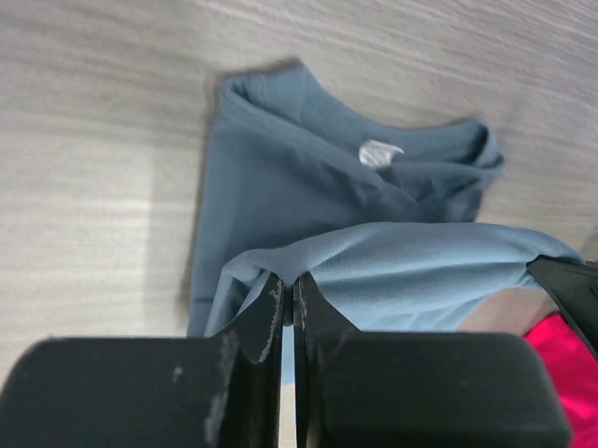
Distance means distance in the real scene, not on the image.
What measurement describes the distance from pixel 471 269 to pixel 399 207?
0.067 m

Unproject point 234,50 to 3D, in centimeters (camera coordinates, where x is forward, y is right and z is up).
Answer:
(19.1, -3.4, 9.2)

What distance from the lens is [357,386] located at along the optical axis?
0.102ft

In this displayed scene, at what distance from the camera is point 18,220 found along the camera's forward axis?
0.193 m

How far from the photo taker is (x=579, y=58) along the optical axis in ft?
0.944

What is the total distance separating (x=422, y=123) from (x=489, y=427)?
10.18 inches

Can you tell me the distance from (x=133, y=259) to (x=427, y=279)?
183mm

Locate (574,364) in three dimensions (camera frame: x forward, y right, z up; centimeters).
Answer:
(47.7, 36.0, -18.2)

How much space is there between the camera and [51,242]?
20.5cm

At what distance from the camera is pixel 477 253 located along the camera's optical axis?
22.6 centimetres

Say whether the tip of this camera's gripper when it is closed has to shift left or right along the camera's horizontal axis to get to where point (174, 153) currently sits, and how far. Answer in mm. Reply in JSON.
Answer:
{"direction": "left", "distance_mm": 67}

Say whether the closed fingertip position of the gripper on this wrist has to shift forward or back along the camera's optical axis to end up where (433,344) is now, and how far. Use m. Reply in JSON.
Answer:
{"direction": "back", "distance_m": 0.116}

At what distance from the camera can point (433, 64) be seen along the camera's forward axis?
9.45 inches

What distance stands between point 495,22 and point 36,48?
26.7cm

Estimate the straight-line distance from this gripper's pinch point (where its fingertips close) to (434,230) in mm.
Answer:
109

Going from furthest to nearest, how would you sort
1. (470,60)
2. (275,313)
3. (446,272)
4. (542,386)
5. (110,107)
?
(470,60), (446,272), (110,107), (275,313), (542,386)

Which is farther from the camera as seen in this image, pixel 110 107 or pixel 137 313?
pixel 137 313

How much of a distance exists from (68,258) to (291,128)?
152 mm

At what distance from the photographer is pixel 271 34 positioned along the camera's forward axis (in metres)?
0.194

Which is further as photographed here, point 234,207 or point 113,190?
point 234,207

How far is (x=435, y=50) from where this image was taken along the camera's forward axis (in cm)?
23.6

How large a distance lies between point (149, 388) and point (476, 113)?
302 mm

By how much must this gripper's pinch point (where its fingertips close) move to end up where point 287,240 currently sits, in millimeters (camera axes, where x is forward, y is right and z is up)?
(102, -5, 8)

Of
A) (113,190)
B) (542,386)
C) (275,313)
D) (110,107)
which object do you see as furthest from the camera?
(113,190)

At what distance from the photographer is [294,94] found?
8.36 inches

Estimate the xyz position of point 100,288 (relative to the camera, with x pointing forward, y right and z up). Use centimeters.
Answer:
(23.1, -12.7, -4.0)

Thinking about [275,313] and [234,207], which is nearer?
[275,313]
